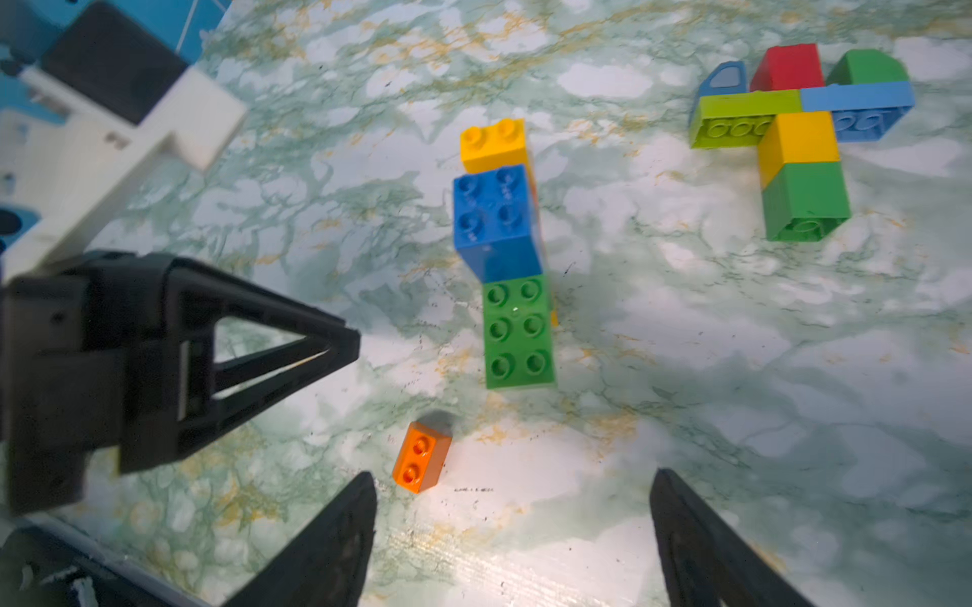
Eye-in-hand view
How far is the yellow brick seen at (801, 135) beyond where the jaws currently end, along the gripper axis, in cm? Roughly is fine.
around 19 centimetres
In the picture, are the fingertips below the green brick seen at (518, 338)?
yes
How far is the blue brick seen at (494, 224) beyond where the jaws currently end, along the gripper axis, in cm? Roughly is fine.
around 7 centimetres
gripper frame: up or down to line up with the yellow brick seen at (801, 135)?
up
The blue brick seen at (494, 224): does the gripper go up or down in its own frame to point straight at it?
up
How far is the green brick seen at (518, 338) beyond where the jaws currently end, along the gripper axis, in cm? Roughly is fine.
around 7 centimetres
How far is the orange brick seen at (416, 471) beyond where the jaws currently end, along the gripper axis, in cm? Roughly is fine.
around 8 centimetres
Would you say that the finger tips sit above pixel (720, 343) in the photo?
no
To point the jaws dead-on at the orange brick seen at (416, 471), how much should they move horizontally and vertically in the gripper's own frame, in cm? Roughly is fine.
left by 6 centimetres, down by 10 centimetres
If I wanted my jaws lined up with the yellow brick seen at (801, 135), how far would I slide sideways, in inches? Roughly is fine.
right by 8 inches
